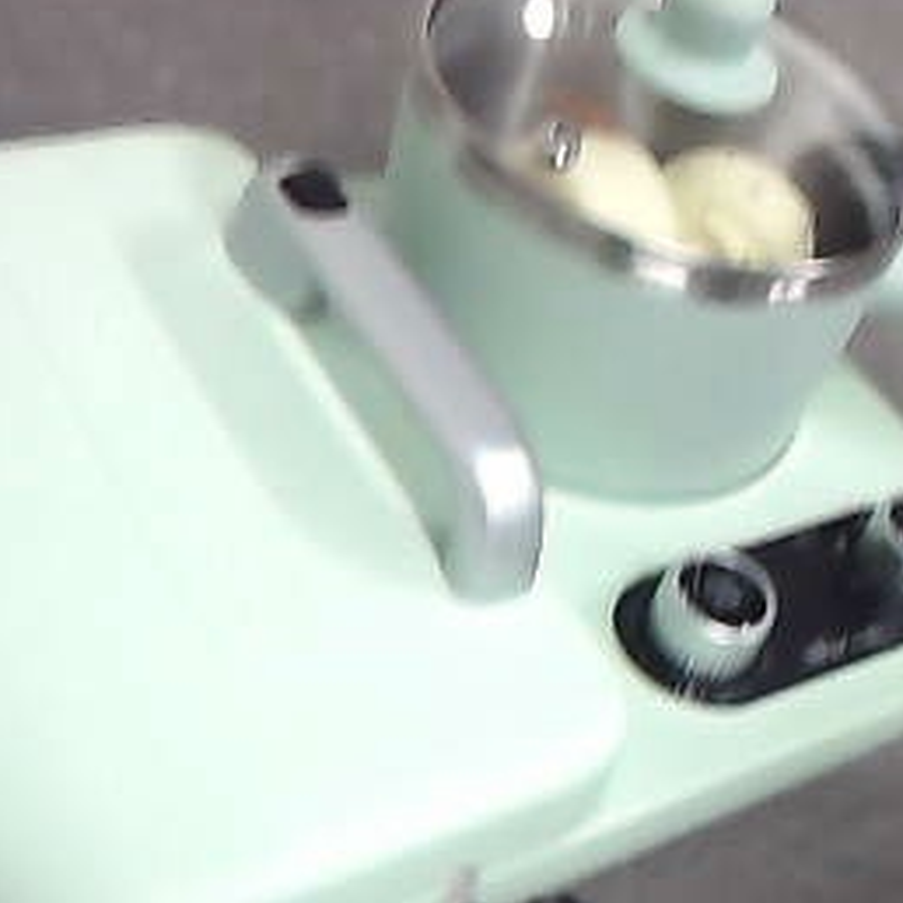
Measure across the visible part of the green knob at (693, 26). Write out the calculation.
Actual size ≈ 4.3 cm
Edges: (617, 26), (768, 26)
Apparent size = 768 − 617 = 151 px
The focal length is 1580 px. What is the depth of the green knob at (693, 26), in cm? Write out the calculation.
Distance = focal length × actual size ÷ apparent size = 1580 × 4.3 ÷ 151 = 45.0 cm
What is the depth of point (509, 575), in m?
0.389
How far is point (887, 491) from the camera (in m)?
0.522
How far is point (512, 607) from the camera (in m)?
0.396
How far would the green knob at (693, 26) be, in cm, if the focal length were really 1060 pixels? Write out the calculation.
Distance = focal length × actual size ÷ apparent size = 1060 × 4.3 ÷ 151 = 30.2 cm
